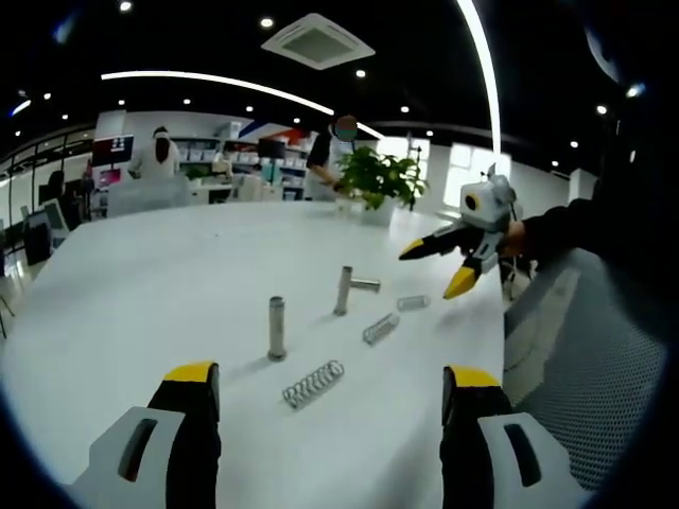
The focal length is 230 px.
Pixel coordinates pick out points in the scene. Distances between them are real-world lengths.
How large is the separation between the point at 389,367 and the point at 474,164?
16.860 ft

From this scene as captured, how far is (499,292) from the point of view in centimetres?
39.0

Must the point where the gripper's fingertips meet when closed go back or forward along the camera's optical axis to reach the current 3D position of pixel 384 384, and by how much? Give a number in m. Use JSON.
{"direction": "forward", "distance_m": 0.051}

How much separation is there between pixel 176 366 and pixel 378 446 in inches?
6.64

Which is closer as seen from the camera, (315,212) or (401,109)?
(315,212)

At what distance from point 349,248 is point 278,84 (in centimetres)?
434.8

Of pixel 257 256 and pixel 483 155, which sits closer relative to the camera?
pixel 257 256

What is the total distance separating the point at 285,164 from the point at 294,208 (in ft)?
14.341

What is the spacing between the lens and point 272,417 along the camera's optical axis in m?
0.122

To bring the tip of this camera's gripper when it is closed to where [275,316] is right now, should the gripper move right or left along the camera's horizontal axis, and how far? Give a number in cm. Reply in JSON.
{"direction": "left", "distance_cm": 5.0}

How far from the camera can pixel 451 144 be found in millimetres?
4064

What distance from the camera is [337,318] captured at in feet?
0.834

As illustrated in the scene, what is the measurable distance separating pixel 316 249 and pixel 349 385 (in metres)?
0.356

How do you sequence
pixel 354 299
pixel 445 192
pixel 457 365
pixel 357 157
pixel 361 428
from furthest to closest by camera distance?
pixel 445 192
pixel 357 157
pixel 354 299
pixel 457 365
pixel 361 428

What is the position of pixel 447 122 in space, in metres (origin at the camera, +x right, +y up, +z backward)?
(2.234, 2.848, -3.543)

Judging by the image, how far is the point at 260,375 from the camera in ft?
0.514

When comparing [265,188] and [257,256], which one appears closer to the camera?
[257,256]

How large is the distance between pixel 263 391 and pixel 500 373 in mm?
234

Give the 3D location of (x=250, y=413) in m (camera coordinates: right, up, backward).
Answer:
(-0.060, -0.105, -0.121)

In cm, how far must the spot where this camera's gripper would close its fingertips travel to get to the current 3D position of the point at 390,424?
6.9

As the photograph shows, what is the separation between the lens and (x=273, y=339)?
16.9 cm

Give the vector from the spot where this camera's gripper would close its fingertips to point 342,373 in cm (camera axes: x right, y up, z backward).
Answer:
(0.0, -3.6, -5.8)

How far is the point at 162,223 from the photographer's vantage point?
560 mm

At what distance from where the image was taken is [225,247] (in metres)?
0.428

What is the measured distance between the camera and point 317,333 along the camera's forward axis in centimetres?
22.3

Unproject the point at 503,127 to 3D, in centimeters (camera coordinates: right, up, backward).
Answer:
(301.9, 244.7, -269.8)

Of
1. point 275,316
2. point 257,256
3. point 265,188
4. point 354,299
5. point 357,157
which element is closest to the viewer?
point 275,316
